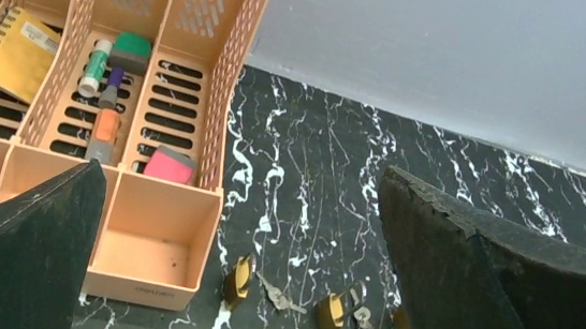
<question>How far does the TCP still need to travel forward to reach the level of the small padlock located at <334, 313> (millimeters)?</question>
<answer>50</answer>
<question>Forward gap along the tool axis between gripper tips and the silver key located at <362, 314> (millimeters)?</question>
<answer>59</answer>
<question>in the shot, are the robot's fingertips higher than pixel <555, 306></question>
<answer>yes</answer>
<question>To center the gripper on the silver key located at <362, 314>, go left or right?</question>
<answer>right</answer>
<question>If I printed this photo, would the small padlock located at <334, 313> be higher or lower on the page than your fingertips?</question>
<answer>lower</answer>
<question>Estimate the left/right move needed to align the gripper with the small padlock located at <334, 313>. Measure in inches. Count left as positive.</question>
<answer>-3.2</answer>
